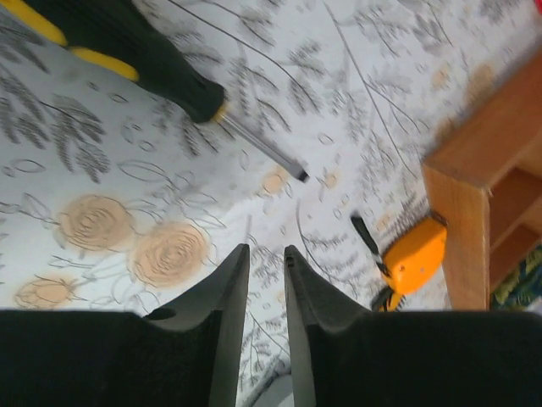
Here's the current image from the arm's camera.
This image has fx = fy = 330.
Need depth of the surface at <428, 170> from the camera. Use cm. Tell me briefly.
The depth of the surface at <428, 170> is 23.9 centimetres.
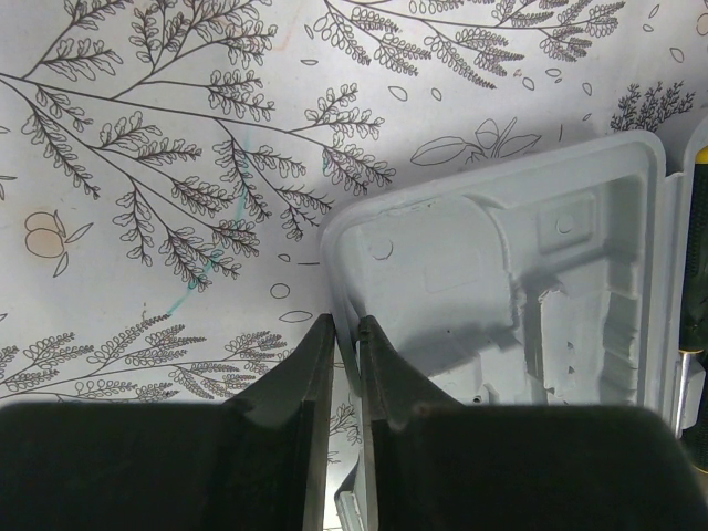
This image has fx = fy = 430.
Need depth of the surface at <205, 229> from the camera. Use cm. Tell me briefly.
The depth of the surface at <205, 229> is 13.2 centimetres.
